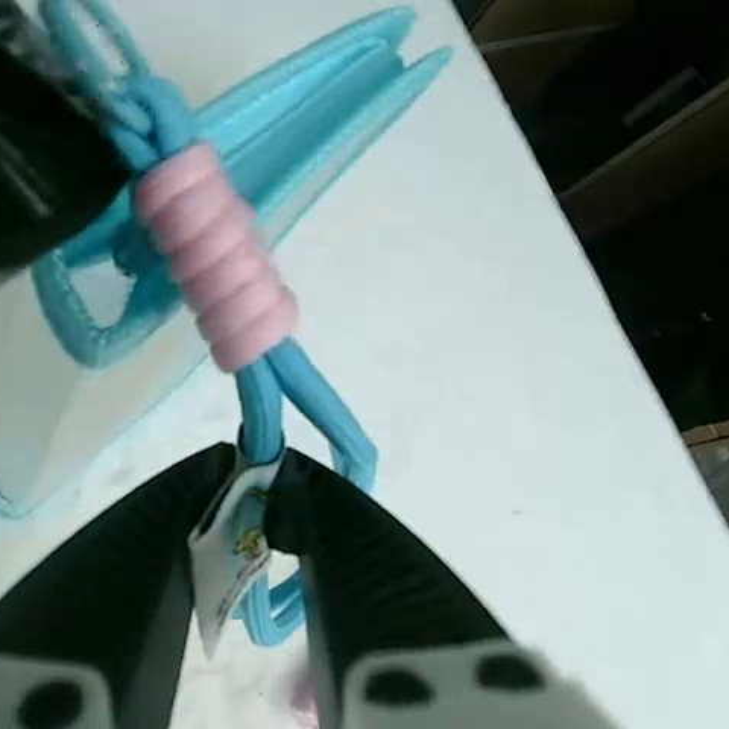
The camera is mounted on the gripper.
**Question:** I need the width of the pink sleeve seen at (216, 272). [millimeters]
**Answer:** 16 mm

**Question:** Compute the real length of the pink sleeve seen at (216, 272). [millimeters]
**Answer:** 35 mm

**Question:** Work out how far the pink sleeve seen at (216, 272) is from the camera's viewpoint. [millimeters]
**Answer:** 114 mm

